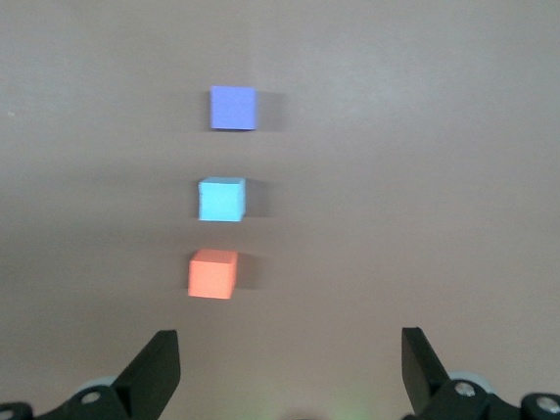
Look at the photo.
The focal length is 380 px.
How far laterally do the gripper fingers have to travel to be aligned with the blue block located at (233,103)? (in millimetres) No need to be exact. Reply in plain English. 103 mm left to line up with the blue block located at (233,103).
Robot, how far forward along the tool axis is the blue block located at (233,103) from your fingertips? (in millimetres) No need to be exact. Tell me briefly. About 398 mm.
What vertical offset, in the gripper frame, lies between the blue block located at (233,103) and the gripper's approach axis? (in millimetres) No need to be exact. Tell me briefly. 149 mm up relative to the gripper axis.
